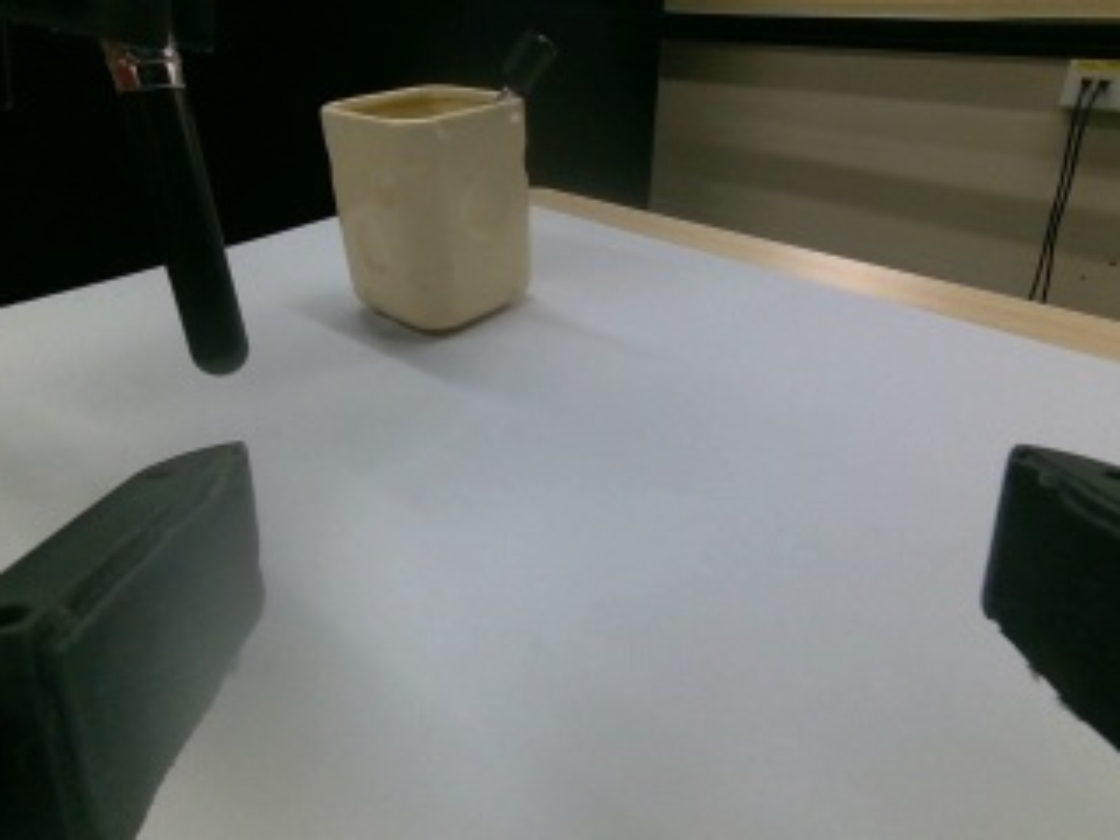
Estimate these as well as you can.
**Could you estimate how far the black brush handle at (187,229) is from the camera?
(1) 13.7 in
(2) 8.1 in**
(2)

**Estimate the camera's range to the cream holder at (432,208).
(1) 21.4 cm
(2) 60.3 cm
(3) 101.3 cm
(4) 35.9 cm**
(4)

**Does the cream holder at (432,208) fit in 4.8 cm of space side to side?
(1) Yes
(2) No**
(2)

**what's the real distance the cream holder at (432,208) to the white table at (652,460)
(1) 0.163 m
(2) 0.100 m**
(1)

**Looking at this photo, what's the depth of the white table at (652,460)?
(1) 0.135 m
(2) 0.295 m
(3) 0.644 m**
(2)

